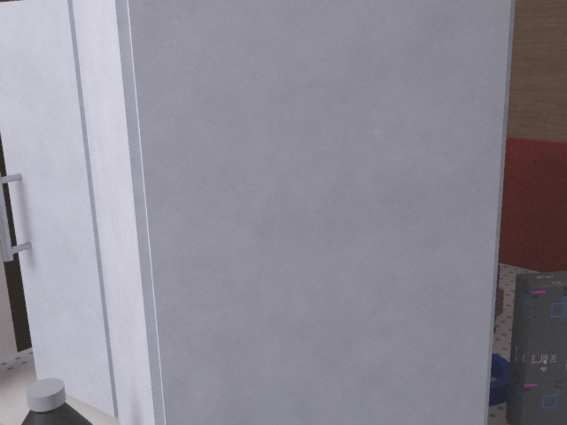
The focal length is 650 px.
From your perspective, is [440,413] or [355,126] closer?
[355,126]

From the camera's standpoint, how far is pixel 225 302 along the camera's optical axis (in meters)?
0.503

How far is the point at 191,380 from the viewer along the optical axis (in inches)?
19.99

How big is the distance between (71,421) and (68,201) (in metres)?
0.267

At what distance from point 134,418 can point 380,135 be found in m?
0.360

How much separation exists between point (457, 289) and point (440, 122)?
6.21 inches

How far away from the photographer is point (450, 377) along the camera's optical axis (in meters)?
0.618

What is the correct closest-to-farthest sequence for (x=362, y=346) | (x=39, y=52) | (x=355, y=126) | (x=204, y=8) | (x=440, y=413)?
(x=204, y=8), (x=355, y=126), (x=362, y=346), (x=440, y=413), (x=39, y=52)

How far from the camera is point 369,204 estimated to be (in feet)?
1.754

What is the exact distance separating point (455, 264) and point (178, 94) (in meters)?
0.297

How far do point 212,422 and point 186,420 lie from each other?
0.89 inches

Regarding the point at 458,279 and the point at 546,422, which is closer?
the point at 458,279

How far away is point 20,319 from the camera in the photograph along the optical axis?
2.415 meters

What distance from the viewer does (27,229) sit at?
30.74 inches

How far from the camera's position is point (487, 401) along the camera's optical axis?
0.652m

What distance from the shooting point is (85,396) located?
791 mm

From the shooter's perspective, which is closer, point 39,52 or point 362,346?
point 362,346

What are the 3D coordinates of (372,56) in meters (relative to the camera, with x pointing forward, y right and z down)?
(0.503, 0.069, -0.122)

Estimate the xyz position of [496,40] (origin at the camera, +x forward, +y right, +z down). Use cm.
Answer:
(54.6, 18.0, -14.6)

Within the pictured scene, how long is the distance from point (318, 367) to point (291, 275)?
9.1cm

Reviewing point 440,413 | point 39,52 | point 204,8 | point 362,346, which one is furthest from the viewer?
point 39,52

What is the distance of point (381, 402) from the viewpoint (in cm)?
59.1

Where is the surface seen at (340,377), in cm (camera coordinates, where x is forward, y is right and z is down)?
(56.6, 5.0, 14.5)
